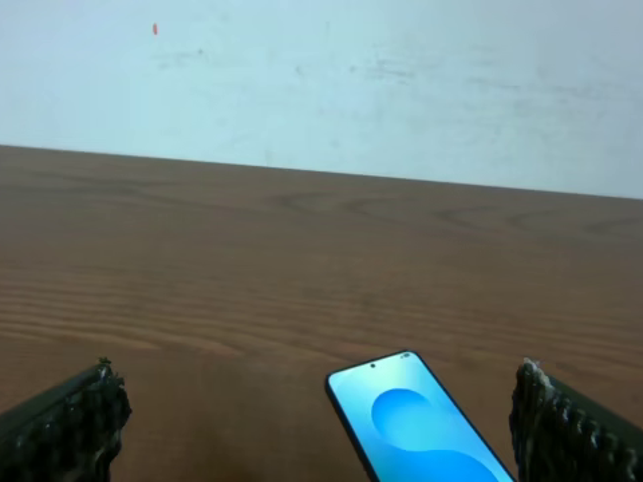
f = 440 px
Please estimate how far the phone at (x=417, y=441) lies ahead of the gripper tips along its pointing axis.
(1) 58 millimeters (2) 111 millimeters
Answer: (2)
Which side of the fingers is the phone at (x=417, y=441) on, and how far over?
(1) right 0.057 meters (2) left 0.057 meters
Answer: (1)
